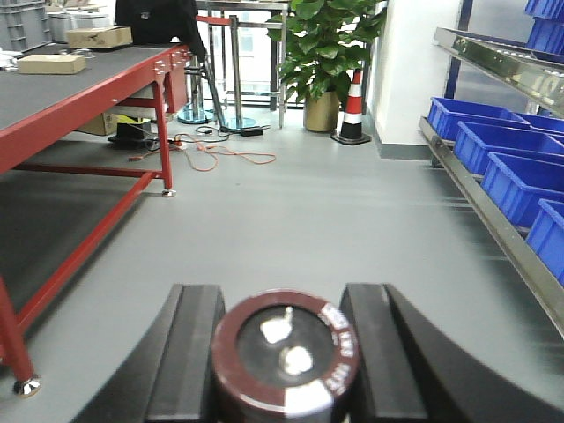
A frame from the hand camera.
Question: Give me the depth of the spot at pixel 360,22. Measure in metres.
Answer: About 3.04 meters

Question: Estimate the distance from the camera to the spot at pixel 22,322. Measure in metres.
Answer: About 1.39 meters

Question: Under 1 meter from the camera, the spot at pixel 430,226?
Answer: No

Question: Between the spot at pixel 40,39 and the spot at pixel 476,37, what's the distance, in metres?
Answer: About 2.19 meters

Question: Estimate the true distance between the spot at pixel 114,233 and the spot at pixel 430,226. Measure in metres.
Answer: About 1.52 meters

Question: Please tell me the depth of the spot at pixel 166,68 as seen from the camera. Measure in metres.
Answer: About 2.21 meters

